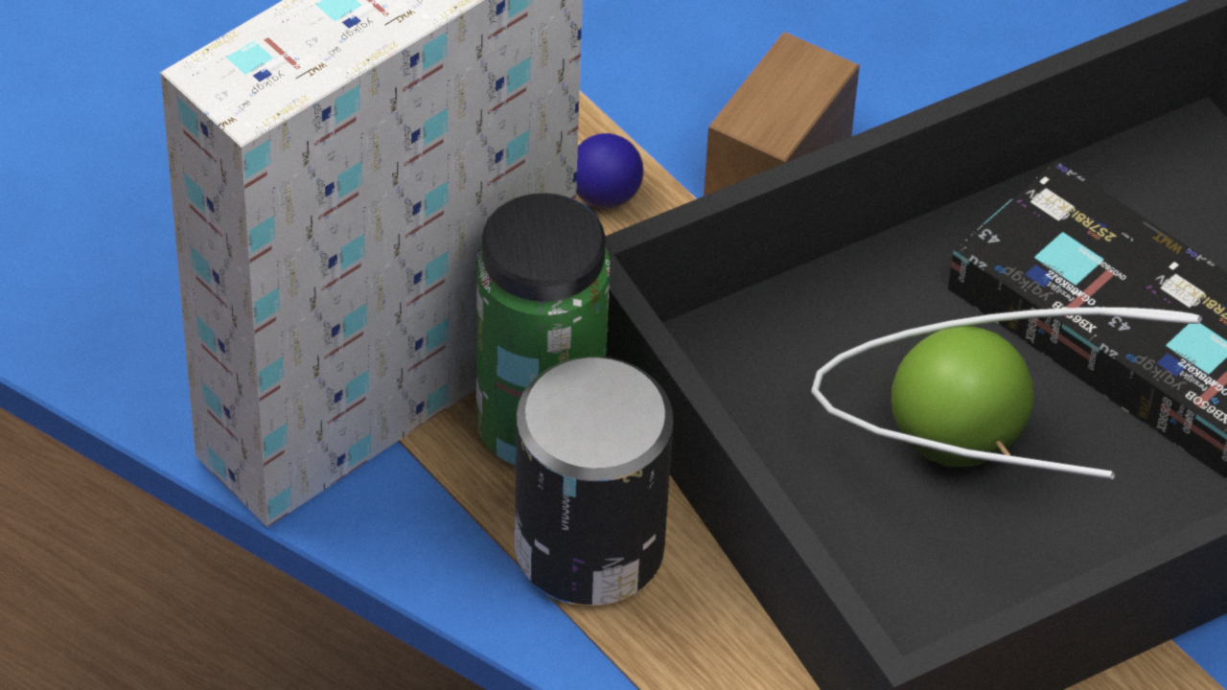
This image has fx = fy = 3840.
> I want to know how far the block at x=781, y=112 is from the camera. A rough figure will do.
about 7 feet
> How far away from the viewer does the can at x=591, y=480 sit? A rough figure will do.
about 6 feet
> Could you figure out which of the spot at pixel x=1193, y=158 and the spot at pixel x=323, y=159 is farther away?
the spot at pixel x=1193, y=158
> If I'm looking through this camera, how far away is the jar at x=535, y=303? A rough figure will do.
about 6 feet
